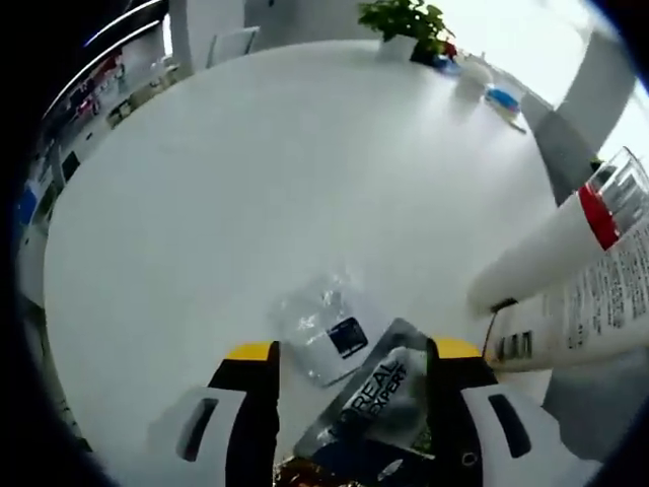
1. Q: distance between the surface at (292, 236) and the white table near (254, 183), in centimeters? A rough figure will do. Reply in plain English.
The 3D distance between the surface at (292, 236) and the white table near (254, 183) comes to 8 centimeters.
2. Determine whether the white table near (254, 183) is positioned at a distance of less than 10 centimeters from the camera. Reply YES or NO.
NO
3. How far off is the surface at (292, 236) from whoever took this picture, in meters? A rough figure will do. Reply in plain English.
Measured from the camera, the surface at (292, 236) is 0.16 meters away.
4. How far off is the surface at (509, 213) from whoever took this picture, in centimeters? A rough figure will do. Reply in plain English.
The surface at (509, 213) lies at roughly 21 centimeters from the camera.
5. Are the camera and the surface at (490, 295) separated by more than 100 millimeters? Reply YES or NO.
YES
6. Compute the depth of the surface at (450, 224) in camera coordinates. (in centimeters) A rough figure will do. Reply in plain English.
Along the camera's viewing axis, the surface at (450, 224) is 19 centimeters out.
